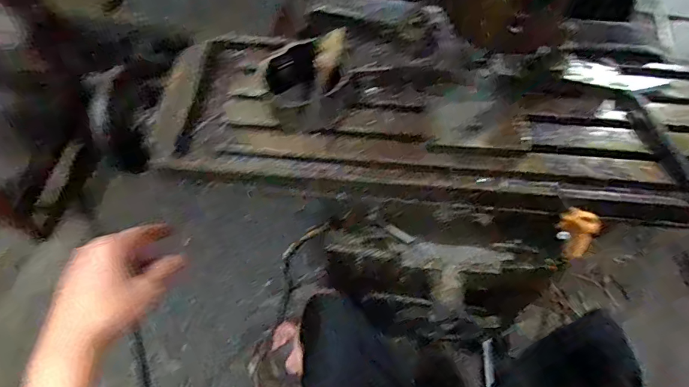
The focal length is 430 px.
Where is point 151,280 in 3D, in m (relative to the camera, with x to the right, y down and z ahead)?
(-0.165, 0.075, 0.376)

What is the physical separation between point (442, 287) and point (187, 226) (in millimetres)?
1016

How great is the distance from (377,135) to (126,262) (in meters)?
0.336

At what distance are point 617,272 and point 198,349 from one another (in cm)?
134.2

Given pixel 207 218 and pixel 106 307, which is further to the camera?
pixel 207 218

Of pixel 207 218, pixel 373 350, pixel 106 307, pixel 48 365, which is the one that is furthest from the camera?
pixel 207 218

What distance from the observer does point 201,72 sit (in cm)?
63.6

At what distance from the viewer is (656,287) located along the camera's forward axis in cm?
131.5

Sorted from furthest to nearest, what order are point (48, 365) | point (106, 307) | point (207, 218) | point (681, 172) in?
1. point (207, 218)
2. point (681, 172)
3. point (106, 307)
4. point (48, 365)

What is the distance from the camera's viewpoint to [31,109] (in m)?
1.479

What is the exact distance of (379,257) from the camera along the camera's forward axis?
0.706m

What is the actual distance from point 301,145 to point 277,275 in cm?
89.4

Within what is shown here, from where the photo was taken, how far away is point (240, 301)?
1376 mm

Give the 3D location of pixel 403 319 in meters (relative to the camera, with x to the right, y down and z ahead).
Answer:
(0.094, 0.198, 0.667)

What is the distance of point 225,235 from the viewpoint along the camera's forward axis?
4.743ft

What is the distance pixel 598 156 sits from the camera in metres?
0.556

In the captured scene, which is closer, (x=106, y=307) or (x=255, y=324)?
(x=106, y=307)

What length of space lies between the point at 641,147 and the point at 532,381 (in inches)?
14.36

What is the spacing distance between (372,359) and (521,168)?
1.204 feet

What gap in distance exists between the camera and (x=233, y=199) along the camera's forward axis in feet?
4.807

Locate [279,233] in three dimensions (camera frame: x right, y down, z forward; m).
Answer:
(-0.215, 0.139, 1.466)

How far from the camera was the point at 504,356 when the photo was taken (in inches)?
25.13

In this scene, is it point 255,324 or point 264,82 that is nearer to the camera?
point 264,82
